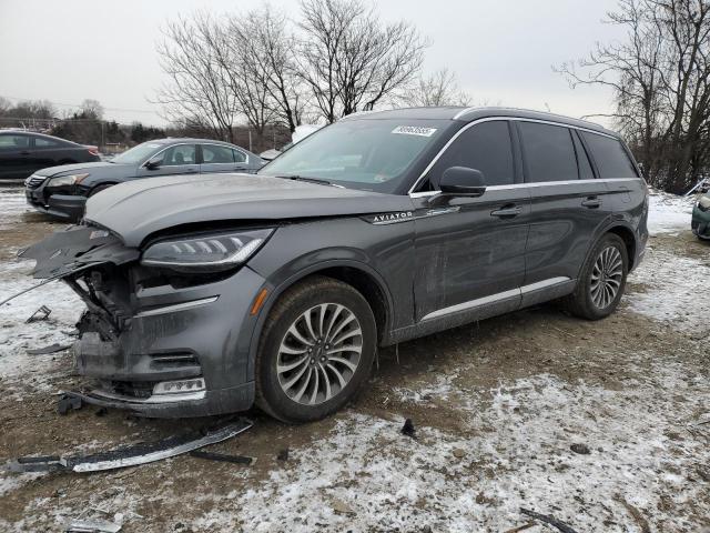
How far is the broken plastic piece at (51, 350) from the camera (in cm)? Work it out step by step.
Edges: (27, 354), (70, 345)
Actual span ≈ 31.2 cm
Apparent span = √((70 − 27)² + (354 − 345)²) = 44 px
Focal length ≈ 520 px
Depth = focal length × actual span ÷ apparent span = 520 × 31.2 ÷ 44 = 368.7 cm
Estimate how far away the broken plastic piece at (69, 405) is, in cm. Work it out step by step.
Edges: (56, 404), (82, 404)
Actual span ≈ 14.7 cm
Apparent span = 82 − 56 = 26 px
Depth = focal length × actual span ÷ apparent span = 520 × 14.7 ÷ 26 = 294.0 cm
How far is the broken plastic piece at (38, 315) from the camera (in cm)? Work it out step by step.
Edges: (26, 323), (46, 305)
Actual span ≈ 22.6 cm
Apparent span = √((46 − 26)² + (323 − 305)²) = 27 px
Depth = focal length × actual span ÷ apparent span = 520 × 22.6 ÷ 27 = 435.3 cm
